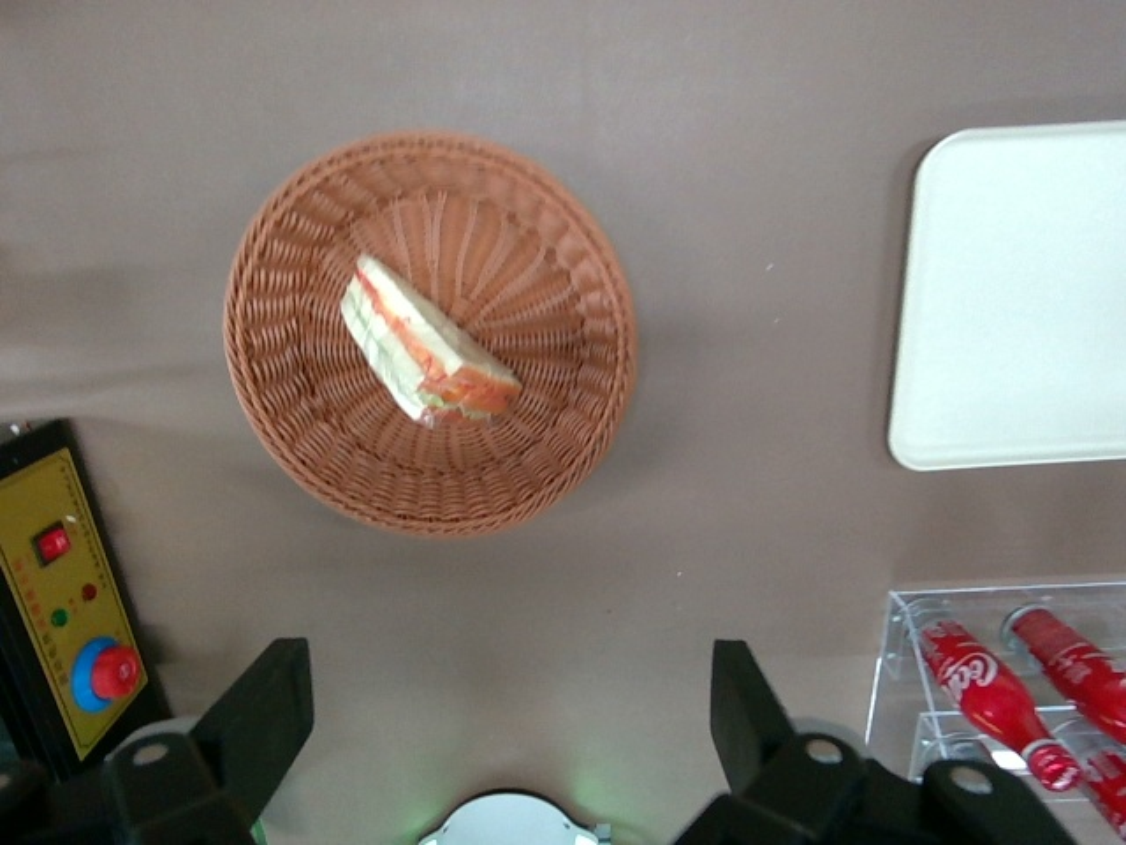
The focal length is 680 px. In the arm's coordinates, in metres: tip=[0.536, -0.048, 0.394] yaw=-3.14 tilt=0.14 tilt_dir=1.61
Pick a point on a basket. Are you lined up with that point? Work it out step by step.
Basket: at (511, 264)
Going straight down, the gripper lands at: (545, 348)
Offset right in the image: about -0.025 m
Offset up in the image: about 0.063 m
Image right, in the arm's axes = (cos(yaw), sin(yaw)) = (cos(-3.14), sin(-3.14)) = (-1.000, -0.002)
Image up, in the arm's axes = (-sin(yaw), cos(yaw)) = (0.002, -1.000)
Move = offset right * image right + offset up * image up = -0.025 * (-1.000, -0.002) + 0.063 * (0.002, -1.000) = (0.025, -0.063) m
New position = tip + move = (0.536, -0.048) + (0.025, -0.063) = (0.561, -0.111) m
Distance to move = sqrt(0.025^2 + (-0.063)^2) = 0.068 m
Lined up (within 0.02 m)? 0.068 >= 0.02, so no
